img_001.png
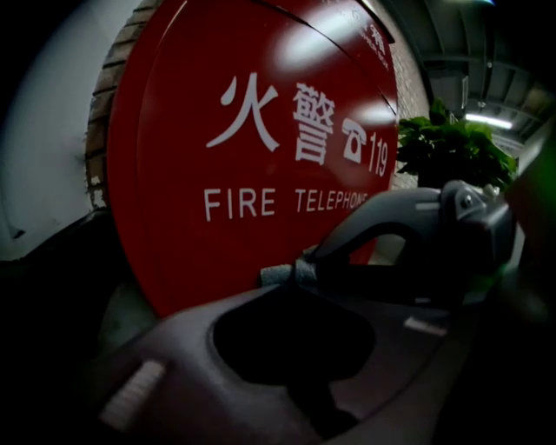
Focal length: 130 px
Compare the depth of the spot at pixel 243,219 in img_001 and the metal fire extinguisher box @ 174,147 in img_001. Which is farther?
spot at pixel 243,219 in img_001
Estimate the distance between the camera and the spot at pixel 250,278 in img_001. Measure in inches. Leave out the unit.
3.9
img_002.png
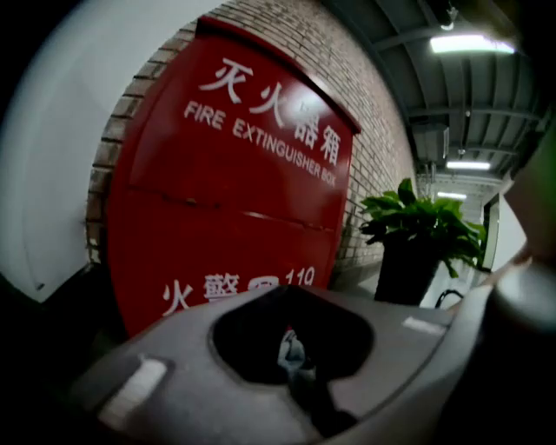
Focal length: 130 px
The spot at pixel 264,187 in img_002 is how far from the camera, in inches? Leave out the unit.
5.8
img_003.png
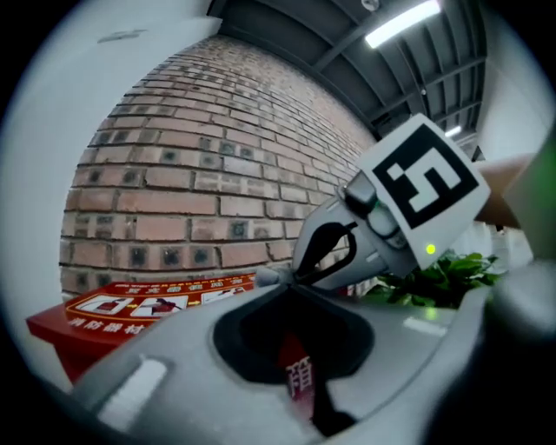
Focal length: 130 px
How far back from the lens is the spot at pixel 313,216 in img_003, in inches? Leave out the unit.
5.8
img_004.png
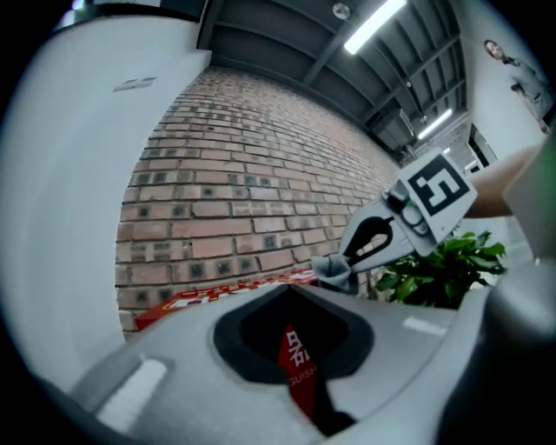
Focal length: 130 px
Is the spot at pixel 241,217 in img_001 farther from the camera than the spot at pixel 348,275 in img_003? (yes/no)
no
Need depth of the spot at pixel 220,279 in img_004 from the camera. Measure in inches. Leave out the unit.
12.4
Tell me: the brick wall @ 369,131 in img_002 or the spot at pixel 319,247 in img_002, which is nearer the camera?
spot at pixel 319,247 in img_002
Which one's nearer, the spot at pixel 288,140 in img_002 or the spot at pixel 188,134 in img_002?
spot at pixel 188,134 in img_002
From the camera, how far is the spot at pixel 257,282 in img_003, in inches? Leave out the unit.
5.3
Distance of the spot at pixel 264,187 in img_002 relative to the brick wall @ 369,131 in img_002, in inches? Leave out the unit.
39.4
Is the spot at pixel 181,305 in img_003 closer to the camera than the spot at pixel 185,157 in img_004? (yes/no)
yes
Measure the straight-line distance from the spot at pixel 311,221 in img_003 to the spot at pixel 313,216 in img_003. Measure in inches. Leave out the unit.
0.2
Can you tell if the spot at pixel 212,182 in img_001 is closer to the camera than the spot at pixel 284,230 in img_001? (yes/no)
yes
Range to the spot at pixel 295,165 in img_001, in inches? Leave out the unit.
3.4
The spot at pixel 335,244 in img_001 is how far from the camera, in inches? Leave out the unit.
3.8
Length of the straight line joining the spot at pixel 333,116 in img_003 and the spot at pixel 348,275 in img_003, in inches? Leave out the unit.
53.0
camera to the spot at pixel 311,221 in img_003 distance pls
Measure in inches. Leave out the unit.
5.9
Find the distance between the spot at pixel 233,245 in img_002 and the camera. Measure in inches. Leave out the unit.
5.5
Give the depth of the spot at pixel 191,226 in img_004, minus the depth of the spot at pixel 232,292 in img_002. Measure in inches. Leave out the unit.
7.3
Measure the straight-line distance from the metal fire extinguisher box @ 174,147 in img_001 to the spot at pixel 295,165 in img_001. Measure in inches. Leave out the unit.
2.9
